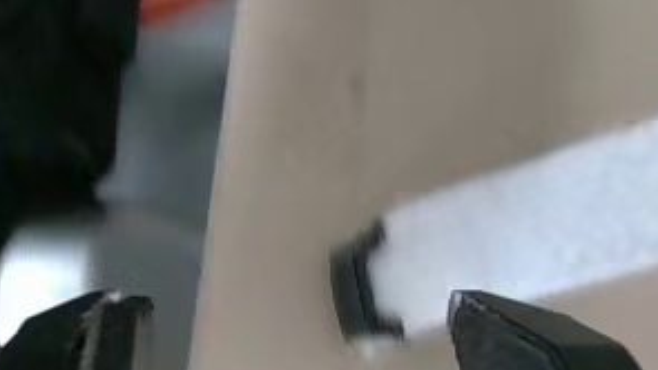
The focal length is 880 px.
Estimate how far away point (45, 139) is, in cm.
32.9
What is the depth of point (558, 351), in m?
0.076
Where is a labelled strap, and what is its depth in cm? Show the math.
Pixel: (647, 172)
Opposite edges: (619, 131), (653, 267)
Size in the image = √((653 - 619)² + (267 - 131)²) = 140 px
Actual size ≈ 2.8 cm
Depth = focal length × actual size / size in the image = 880 × 2.8 / 140 = 17.6 cm
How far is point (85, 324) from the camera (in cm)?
8.1
